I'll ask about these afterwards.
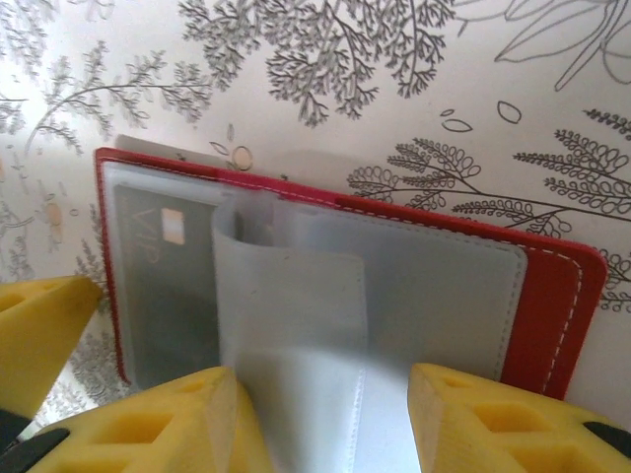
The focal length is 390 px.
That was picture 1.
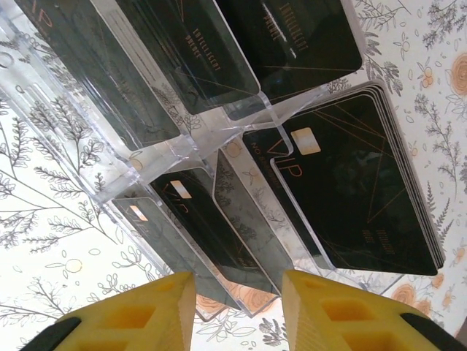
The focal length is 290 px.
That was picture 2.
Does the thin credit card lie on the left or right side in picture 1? left
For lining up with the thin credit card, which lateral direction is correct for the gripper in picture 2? right
